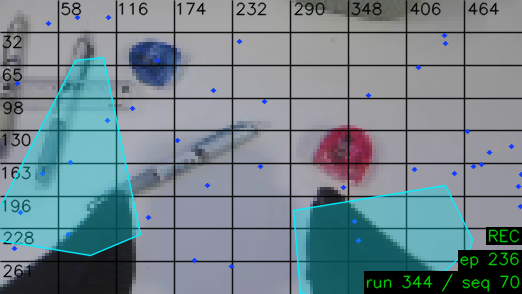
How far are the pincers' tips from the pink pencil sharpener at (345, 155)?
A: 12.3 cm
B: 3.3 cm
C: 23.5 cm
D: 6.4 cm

C

